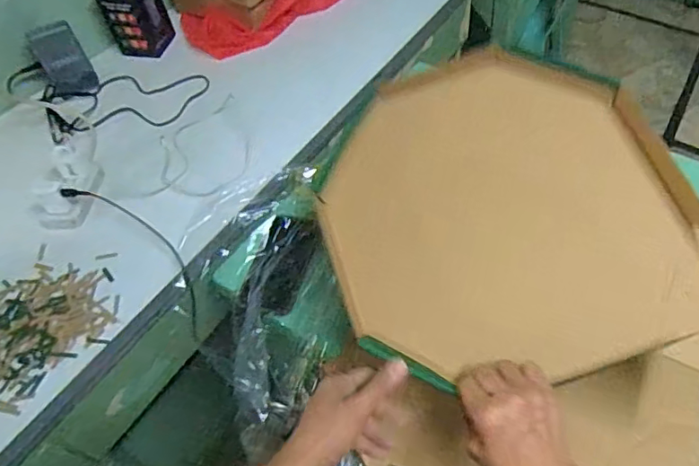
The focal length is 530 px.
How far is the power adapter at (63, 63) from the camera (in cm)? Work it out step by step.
Edges: (43, 25), (83, 95)
Actual size ≈ 15.3 cm
Size in the image = √((83 − 43)² + (95 − 25)²) = 81 px
Depth = focal length × actual size / size in the image = 530 × 15.3 / 81 = 100.1 cm
